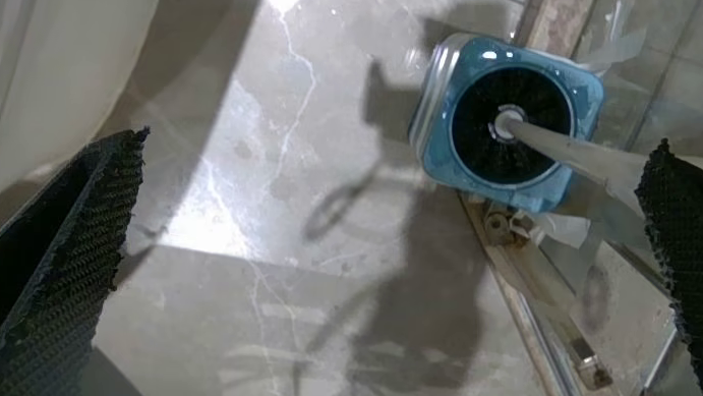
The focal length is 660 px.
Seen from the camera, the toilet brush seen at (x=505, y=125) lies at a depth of 44 centimetres.
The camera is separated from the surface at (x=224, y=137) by 62 centimetres.
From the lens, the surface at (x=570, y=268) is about 44 centimetres away.
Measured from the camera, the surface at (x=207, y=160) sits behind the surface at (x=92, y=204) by 53 centimetres.
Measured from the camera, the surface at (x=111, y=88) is 59 centimetres away.
